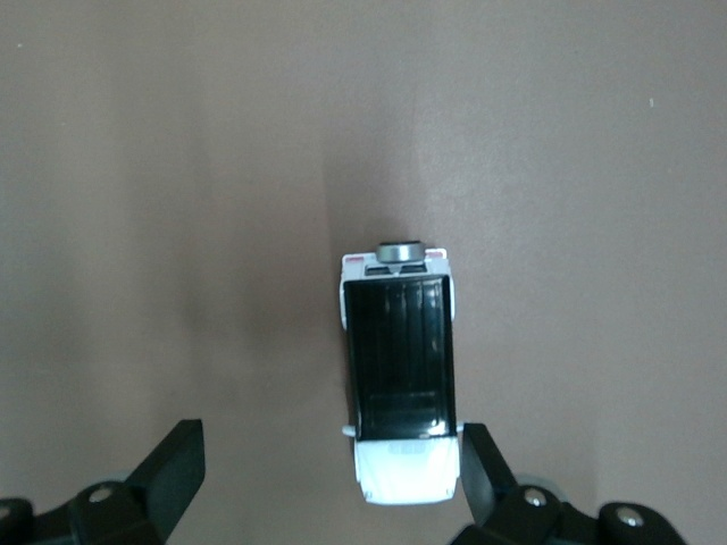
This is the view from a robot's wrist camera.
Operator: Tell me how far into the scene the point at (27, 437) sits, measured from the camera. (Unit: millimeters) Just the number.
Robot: 243
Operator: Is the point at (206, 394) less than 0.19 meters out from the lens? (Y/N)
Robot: N
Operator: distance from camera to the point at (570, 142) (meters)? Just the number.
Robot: 0.214
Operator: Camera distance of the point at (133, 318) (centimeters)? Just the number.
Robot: 23.2
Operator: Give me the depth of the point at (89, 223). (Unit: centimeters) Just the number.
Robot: 22.5
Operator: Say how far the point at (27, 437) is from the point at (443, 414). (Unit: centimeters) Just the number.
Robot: 23.0
